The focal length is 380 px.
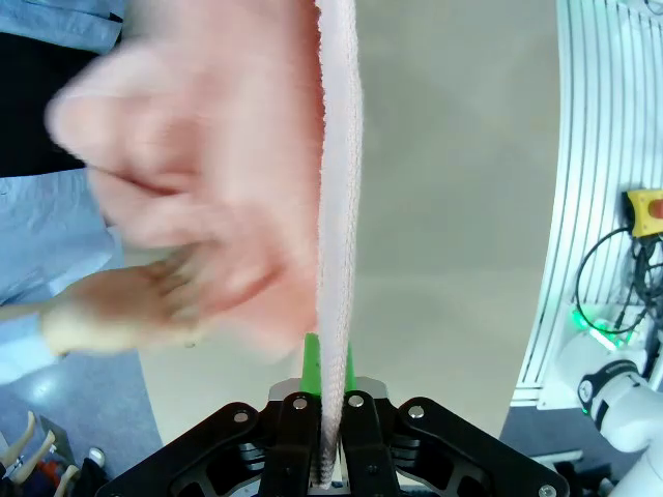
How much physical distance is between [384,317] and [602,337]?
447 millimetres

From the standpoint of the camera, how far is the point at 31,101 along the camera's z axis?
1.017 ft

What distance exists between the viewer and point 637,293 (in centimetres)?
55.6

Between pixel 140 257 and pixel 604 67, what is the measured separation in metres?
0.836

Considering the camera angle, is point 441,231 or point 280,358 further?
point 280,358

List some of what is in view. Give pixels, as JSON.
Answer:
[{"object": "towel", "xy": [337, 208]}]

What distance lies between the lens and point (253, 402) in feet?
1.791

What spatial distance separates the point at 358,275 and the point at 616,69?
23.85 inches

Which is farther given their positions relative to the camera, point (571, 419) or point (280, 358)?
point (571, 419)

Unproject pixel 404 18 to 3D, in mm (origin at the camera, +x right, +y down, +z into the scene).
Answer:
(89, -283, 382)

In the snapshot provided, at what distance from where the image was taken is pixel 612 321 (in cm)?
57.7

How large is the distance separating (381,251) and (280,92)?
0.734ft

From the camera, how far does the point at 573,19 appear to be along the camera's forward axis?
0.464 meters

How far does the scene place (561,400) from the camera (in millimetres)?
634

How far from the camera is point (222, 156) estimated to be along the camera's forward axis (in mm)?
393

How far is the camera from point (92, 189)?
435 millimetres

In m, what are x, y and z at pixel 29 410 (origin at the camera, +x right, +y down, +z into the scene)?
(-2.177, 1.131, 1.910)
